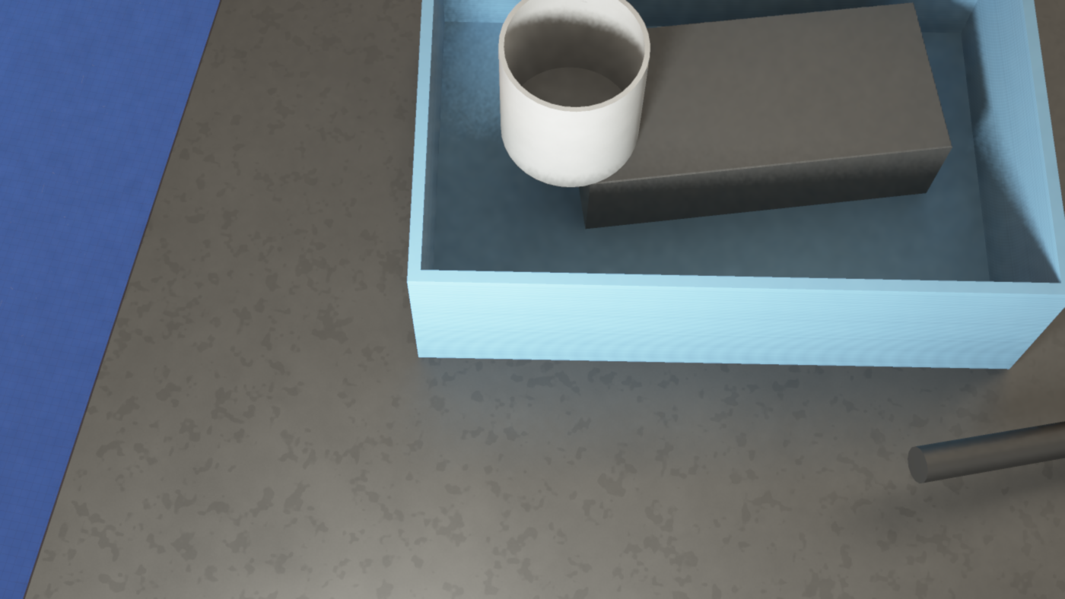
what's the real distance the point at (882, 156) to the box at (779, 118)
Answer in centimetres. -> 6.9
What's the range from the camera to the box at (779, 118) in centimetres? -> 94.6
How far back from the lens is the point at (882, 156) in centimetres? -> 94.0
